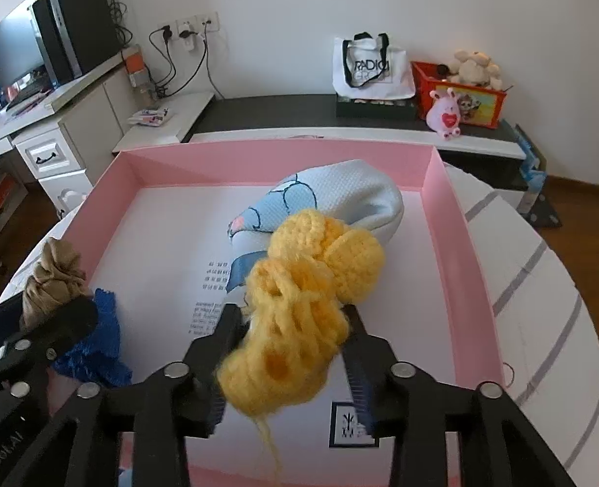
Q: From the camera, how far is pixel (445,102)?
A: approximately 81.9 cm
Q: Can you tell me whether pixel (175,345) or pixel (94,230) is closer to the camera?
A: pixel (175,345)
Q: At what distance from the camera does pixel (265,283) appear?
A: approximately 9.3 cm
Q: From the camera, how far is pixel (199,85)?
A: approximately 108.4 cm
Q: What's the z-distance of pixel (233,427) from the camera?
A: approximately 14.0 cm
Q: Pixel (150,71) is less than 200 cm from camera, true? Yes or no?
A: yes
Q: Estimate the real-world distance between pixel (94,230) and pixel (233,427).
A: approximately 19.1 cm
